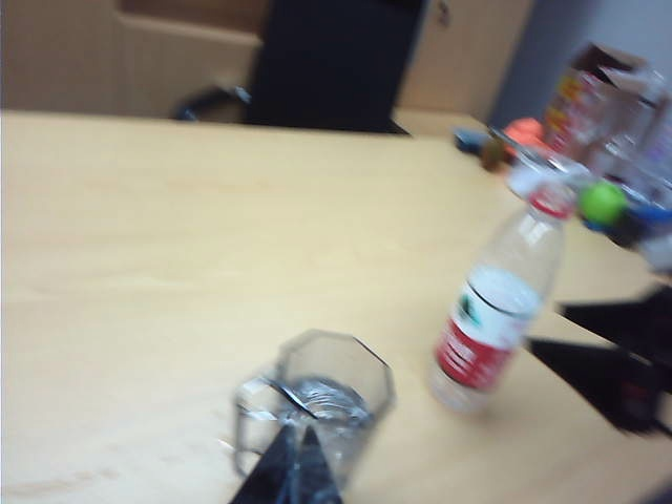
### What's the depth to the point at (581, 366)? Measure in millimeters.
352 mm

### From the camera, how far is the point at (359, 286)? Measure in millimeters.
608 mm

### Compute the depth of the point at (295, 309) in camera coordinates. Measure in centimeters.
53.8 cm

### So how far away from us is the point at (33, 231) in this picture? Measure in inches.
20.9 in

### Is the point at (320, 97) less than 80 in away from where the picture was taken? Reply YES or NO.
YES

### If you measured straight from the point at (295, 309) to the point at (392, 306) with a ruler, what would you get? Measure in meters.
0.125 m

